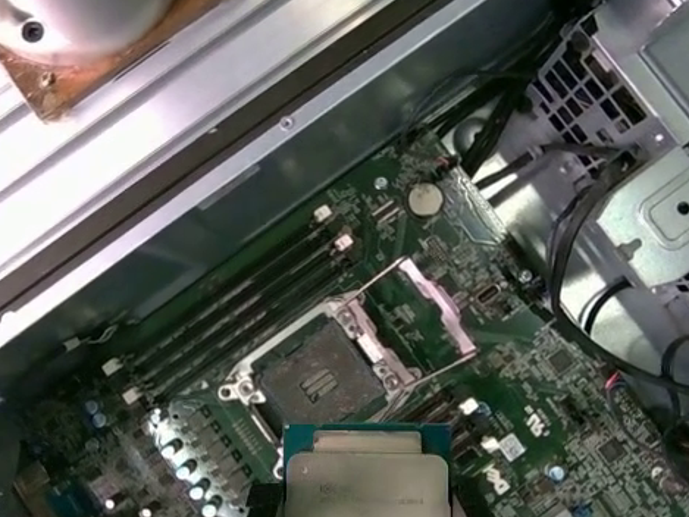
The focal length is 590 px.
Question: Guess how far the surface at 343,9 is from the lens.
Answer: Somewhere near 381 millimetres.

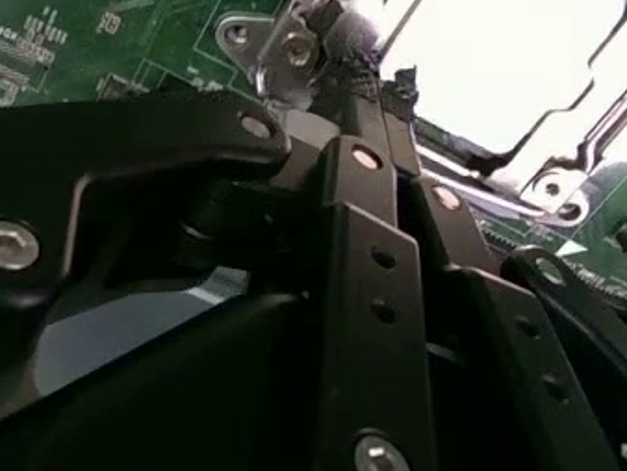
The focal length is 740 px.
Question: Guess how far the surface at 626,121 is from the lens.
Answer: Somewhere near 167 millimetres.

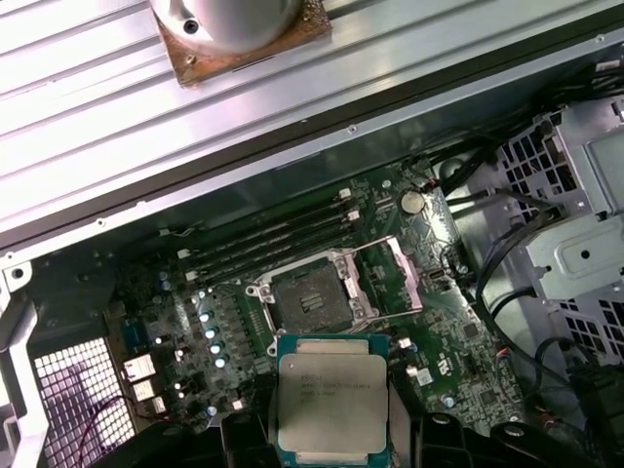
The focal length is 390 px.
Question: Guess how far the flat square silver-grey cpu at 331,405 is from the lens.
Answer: Somewhere near 149 millimetres.

